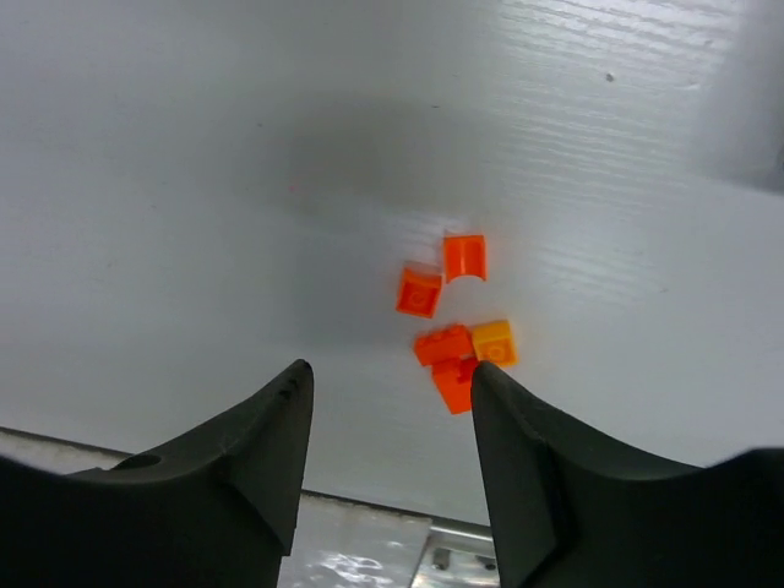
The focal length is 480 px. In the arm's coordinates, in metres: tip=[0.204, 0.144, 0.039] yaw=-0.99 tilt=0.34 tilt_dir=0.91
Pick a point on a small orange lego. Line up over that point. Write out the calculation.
Small orange lego: at (463, 250)
Going straight down, the gripper lands at: (406, 292)
Gap right in the picture ≈ 0.021 m
Gap up in the picture ≈ 0.017 m
Picture right, in the arm's axes = (cos(yaw), sin(yaw)) = (cos(-0.99), sin(-0.99)) = (0.549, -0.836)
Picture up, in the arm's axes = (-sin(yaw), cos(yaw)) = (0.836, 0.549)
Move = gap right × picture right + gap up × picture up = 0.021 × (0.549, -0.836) + 0.017 × (0.836, 0.549) = (0.026, -0.008) m
Goal = tip + move = (0.204, 0.144) + (0.026, -0.008) = (0.230, 0.136) m
Distance to move = √(0.026² + (-0.008)²) = 0.027 m
Lined up before moving (within 0.02 m)? 0.027 ≥ 0.02, so no
